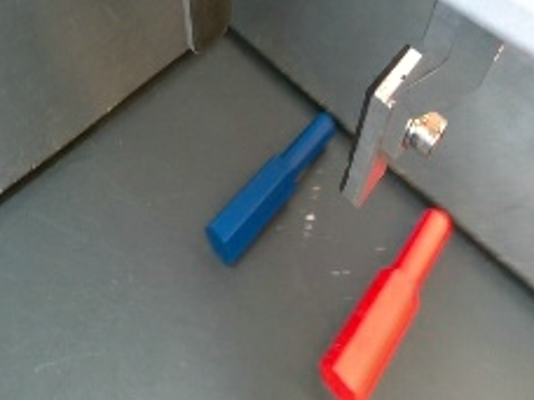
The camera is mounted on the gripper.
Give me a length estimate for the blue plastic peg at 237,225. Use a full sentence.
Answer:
Lengthwise, the blue plastic peg at 237,225 comes in at around 10.3 centimetres.
